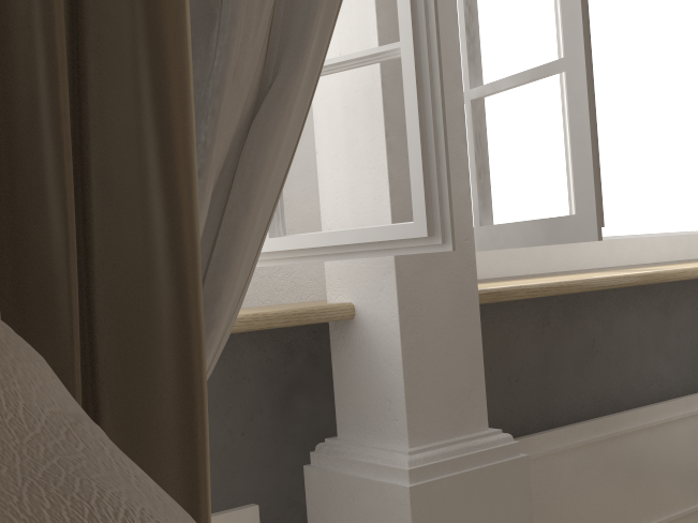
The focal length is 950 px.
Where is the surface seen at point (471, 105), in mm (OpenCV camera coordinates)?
(250, -320, 1964)

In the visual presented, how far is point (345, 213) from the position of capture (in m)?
1.74

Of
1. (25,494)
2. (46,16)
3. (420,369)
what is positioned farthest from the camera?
(420,369)

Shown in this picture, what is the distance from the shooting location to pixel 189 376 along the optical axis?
0.84m

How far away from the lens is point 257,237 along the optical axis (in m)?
1.05

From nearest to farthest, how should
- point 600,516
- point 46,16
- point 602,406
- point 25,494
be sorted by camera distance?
point 25,494 → point 46,16 → point 600,516 → point 602,406

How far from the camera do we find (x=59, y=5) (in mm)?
845

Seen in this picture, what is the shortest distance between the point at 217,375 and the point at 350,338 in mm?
279

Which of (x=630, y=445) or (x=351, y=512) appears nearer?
(x=351, y=512)

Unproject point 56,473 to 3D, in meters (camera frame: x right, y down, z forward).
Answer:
(-0.07, 0.05, 0.21)

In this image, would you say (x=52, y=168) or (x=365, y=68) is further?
(x=365, y=68)

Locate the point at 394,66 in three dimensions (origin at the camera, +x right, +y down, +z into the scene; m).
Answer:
(0.08, -0.34, 1.67)

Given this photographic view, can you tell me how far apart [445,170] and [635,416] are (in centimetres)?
129

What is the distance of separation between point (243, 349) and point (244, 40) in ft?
3.06

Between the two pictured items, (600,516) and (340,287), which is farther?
(600,516)

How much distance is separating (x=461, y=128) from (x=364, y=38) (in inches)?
9.8

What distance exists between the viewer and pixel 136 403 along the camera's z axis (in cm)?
85

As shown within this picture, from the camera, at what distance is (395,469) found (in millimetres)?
1612

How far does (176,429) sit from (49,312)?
0.16 meters

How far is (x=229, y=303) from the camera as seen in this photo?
3.29 ft

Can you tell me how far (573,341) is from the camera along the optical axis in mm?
2502

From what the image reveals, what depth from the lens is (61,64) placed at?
0.85 m

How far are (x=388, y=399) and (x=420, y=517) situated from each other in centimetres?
21
